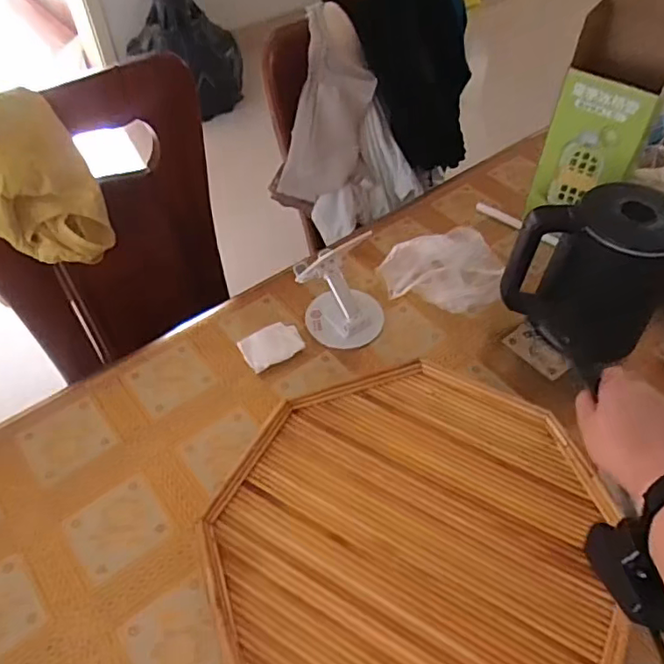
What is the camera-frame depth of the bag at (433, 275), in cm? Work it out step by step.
Edge pixels: (378, 268), (504, 268)
Physical span across the line of sight ≈ 15.7 cm
Span in the image = 504 - 378 = 126 px
Focal length ≈ 570 px
Depth = focal length × physical span / span in the image = 570 × 15.7 / 126 = 71.0 cm
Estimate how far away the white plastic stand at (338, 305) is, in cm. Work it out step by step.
Edge pixels: (340, 244), (356, 349)
Physical span across the line of sight ≈ 12.6 cm
Span in the image = √((356 - 340)² + (349 - 244)²) = 106 px
Depth = focal length × physical span / span in the image = 570 × 12.6 / 106 = 67.8 cm
